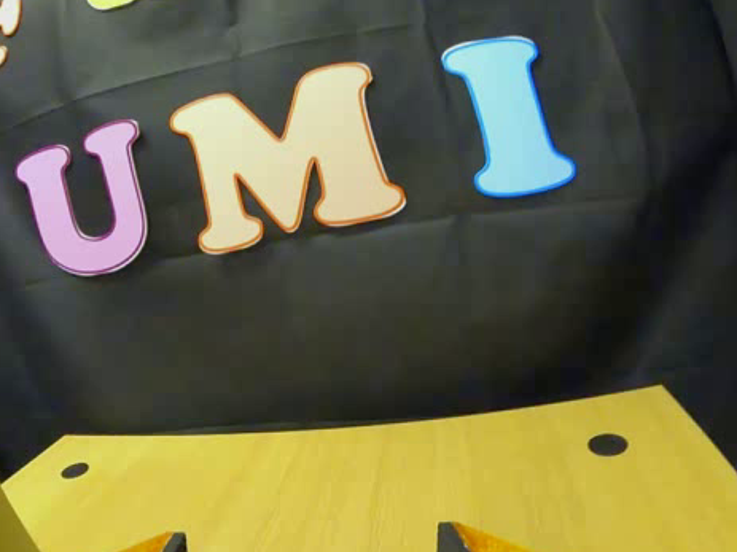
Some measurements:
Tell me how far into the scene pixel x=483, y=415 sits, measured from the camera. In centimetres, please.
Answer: From the lens, pixel x=483, y=415 is about 71.9cm away.
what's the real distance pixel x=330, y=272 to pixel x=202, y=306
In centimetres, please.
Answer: Pixel x=330, y=272 and pixel x=202, y=306 are 22.9cm apart.
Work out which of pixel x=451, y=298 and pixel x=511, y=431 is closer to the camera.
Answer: For pixel x=451, y=298 versus pixel x=511, y=431, closer to the camera is pixel x=511, y=431.
